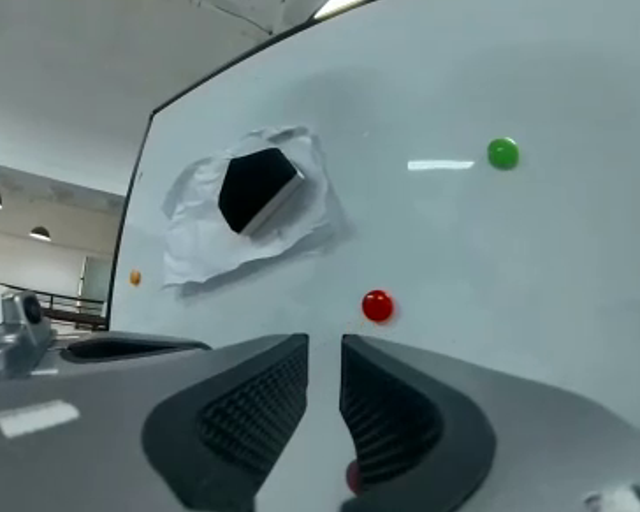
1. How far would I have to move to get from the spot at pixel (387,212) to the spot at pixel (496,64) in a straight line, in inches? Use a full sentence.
The segment joining the spot at pixel (387,212) and the spot at pixel (496,64) has a length of 8.8 inches.
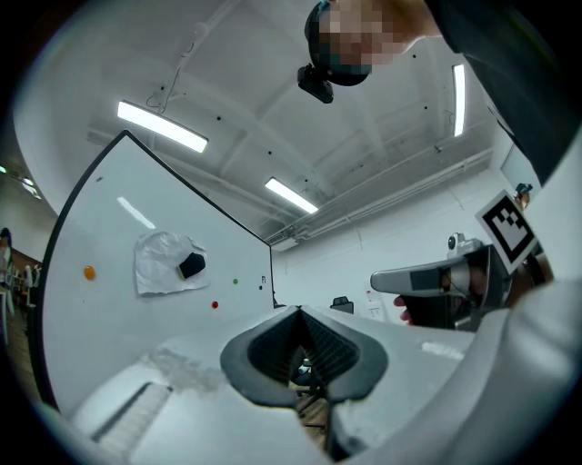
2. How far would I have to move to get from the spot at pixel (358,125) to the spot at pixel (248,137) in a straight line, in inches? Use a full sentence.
The segment joining the spot at pixel (358,125) and the spot at pixel (248,137) has a length of 79.8 inches.
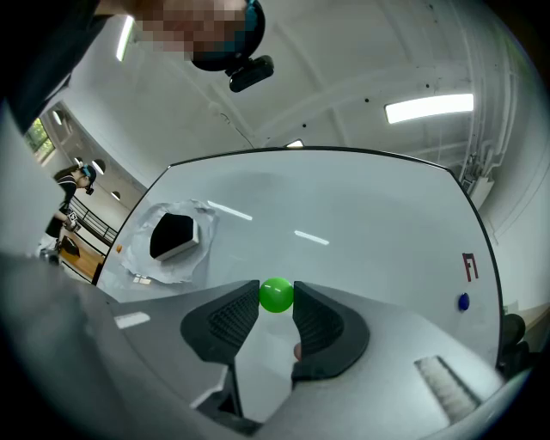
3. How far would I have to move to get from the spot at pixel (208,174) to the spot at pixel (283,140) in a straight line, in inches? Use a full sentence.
The segment joining the spot at pixel (208,174) and the spot at pixel (283,140) has a length of 90.9 inches.
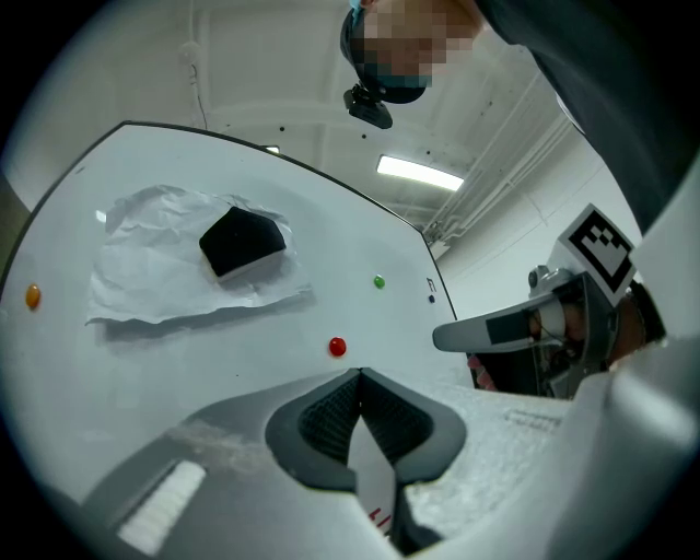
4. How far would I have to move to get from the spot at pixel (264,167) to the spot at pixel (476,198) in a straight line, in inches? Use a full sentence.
The segment joining the spot at pixel (264,167) and the spot at pixel (476,198) has a length of 142.1 inches.
